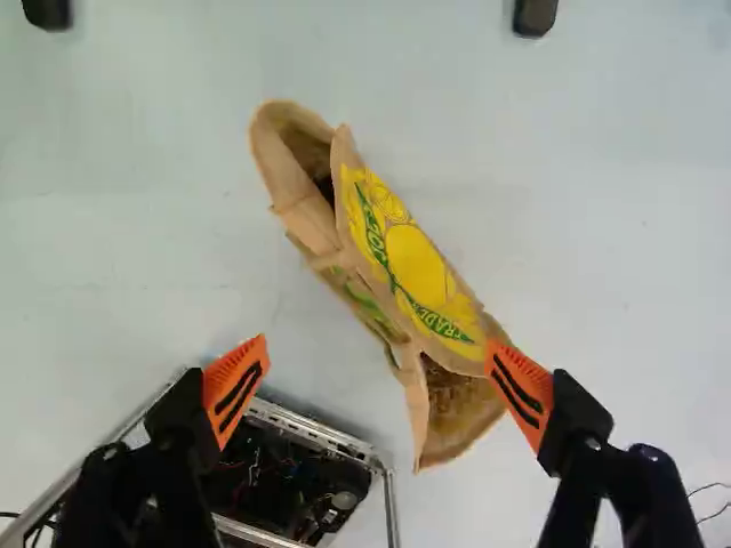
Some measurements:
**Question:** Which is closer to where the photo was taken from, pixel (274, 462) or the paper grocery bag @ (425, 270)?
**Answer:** paper grocery bag @ (425, 270)

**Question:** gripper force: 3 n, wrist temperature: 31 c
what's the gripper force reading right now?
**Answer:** 3 n

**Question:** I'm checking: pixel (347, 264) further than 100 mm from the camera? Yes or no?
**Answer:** yes

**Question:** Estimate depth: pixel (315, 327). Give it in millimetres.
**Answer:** 648

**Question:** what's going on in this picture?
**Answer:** a brown paper bag with a yellow and green print lies on a pale surface, with two orange-tipped gripper fingers near it and a metal frame holding electronics at the bottom left.

